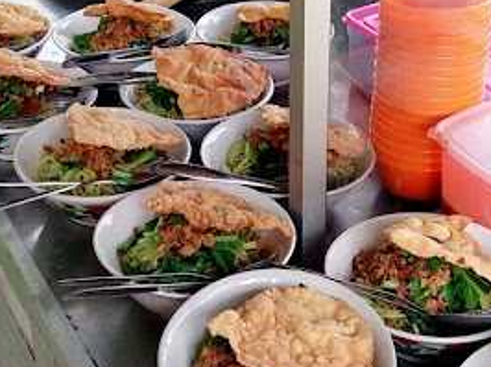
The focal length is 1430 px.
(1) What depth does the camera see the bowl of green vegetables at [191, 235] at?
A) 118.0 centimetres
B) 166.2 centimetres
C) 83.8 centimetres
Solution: A
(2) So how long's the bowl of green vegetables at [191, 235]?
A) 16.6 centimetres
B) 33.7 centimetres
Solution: A
